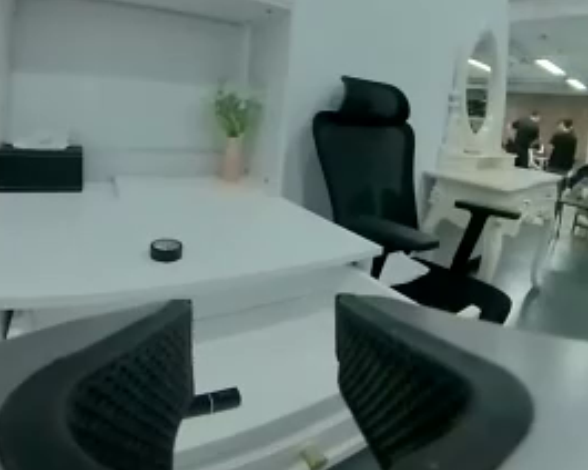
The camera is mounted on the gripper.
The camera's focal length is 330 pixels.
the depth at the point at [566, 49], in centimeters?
Around 353.5 cm
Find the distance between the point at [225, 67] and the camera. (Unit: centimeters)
Around 91.1 cm
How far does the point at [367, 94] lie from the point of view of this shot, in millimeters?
Around 1140 mm
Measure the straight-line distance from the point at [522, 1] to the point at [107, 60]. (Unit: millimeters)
Around 4809 mm
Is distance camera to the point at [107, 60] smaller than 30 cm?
No
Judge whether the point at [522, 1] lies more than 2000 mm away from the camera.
Yes
